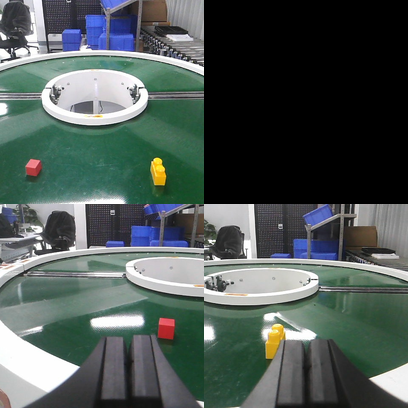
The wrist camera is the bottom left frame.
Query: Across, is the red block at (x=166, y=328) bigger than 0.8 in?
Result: Yes.
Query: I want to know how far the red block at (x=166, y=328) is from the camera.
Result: In this image, the depth of the red block at (x=166, y=328) is roughly 18.4 in.
